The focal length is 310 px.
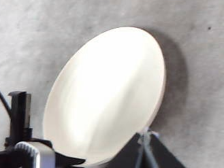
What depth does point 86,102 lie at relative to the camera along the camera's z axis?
47.6cm

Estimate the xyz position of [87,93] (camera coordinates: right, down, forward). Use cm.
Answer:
(-3.7, 1.5, 48.1)

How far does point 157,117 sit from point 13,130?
17.0cm

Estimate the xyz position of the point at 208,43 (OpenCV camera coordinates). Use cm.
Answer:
(11.7, -4.9, 36.5)

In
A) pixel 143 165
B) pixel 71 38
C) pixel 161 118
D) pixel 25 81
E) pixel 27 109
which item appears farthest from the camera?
pixel 25 81

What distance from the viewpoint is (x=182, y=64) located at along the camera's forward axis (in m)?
0.381

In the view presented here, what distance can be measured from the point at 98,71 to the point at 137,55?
0.075 metres

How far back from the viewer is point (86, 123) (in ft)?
1.523

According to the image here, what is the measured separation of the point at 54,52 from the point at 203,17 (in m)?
0.288

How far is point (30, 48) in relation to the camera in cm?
62.2

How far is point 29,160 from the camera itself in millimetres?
268

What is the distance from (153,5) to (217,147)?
0.225m

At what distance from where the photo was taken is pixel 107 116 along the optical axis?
0.441m

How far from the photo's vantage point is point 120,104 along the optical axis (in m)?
0.431

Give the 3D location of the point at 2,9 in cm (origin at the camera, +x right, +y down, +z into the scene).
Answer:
(-24.9, -17.3, 74.4)

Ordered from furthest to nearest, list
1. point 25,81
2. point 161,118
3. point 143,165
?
point 25,81
point 161,118
point 143,165

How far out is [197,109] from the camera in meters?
0.350

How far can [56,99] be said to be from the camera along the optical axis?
1.596ft

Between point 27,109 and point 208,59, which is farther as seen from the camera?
point 208,59

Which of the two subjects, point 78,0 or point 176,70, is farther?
point 78,0

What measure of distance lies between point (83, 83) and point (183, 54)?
175 millimetres

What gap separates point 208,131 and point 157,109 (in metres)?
0.063

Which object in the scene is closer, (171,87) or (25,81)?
(171,87)
